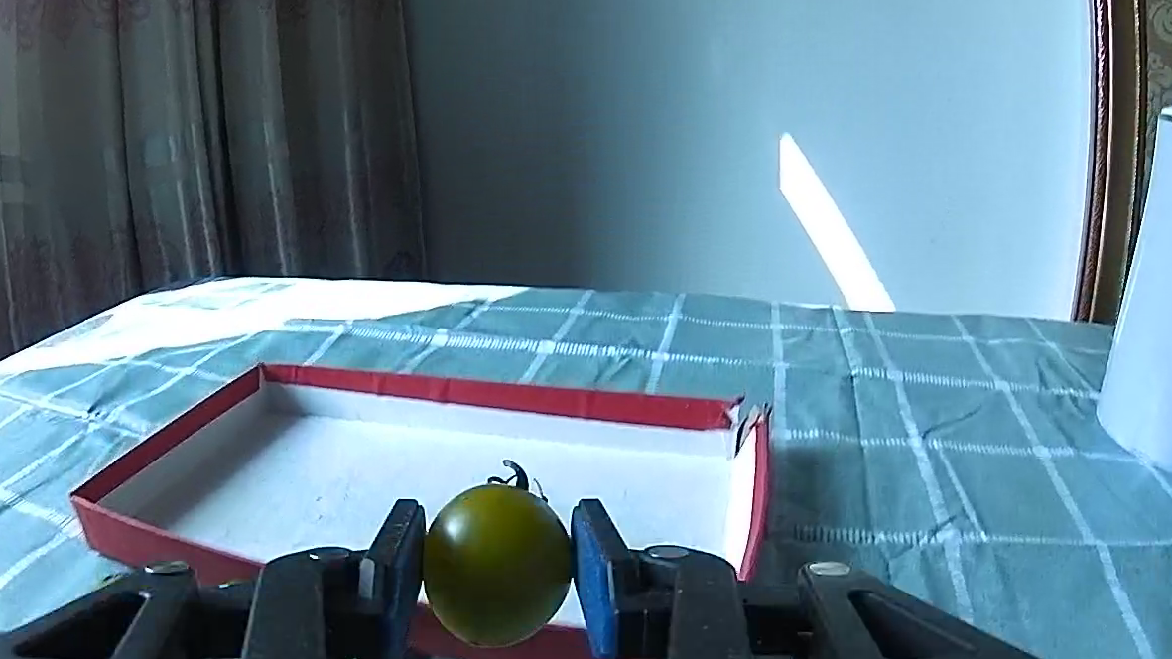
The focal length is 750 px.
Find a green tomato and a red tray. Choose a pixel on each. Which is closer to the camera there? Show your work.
Green tomato: at (495, 577), depth ≈ 12.1 cm
Red tray: at (753, 505), depth ≈ 31.8 cm
Depths: 12.1 < 31.8
Closer: green tomato
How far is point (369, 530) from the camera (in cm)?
35.8
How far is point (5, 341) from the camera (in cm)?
89.1
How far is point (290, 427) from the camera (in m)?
0.464
